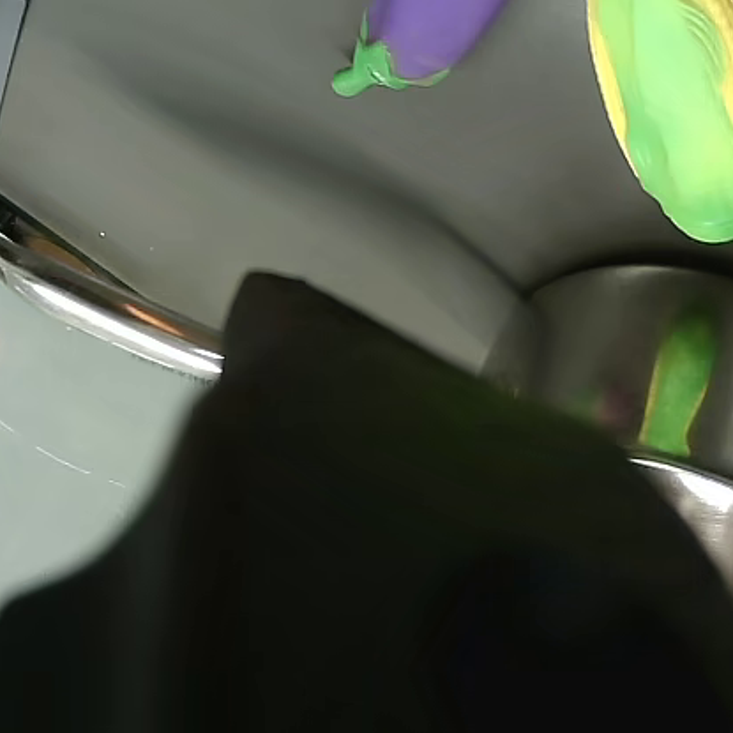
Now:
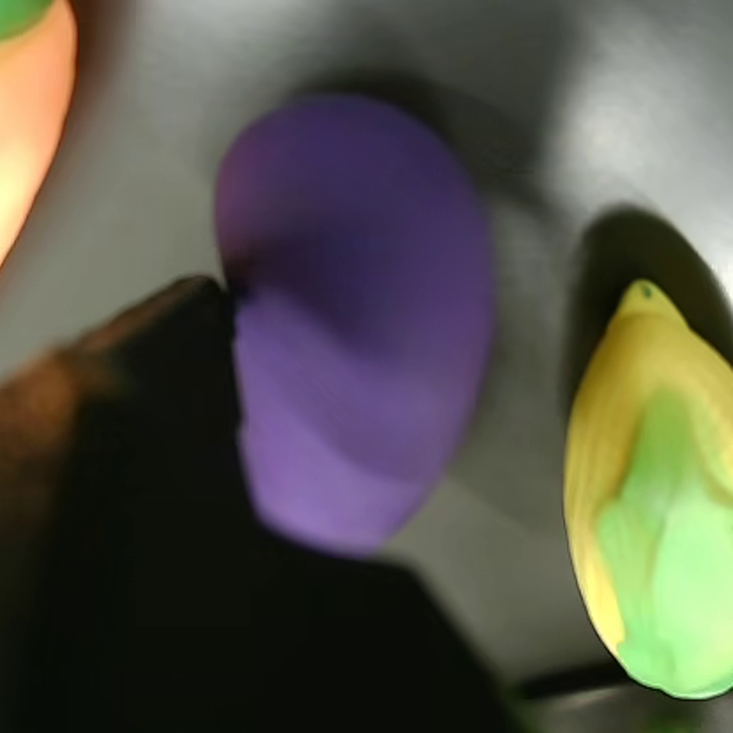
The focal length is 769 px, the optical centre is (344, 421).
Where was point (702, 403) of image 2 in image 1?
out of view
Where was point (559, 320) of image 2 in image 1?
out of view
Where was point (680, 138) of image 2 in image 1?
out of view
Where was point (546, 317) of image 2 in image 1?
out of view
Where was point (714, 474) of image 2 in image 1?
out of view
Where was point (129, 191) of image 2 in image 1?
out of view
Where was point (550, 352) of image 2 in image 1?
out of view
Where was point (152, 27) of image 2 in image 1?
out of view
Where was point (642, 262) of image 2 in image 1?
out of view
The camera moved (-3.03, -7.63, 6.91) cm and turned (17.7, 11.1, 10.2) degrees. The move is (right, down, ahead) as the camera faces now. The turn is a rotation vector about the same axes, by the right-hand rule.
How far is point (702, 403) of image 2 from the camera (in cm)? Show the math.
In image 1: out of view, so can't triangulate
Depth by eye ≈ 11.5 cm
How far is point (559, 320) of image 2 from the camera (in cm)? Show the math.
In image 1: out of view, so can't triangulate
Depth by eye ≈ 14.5 cm
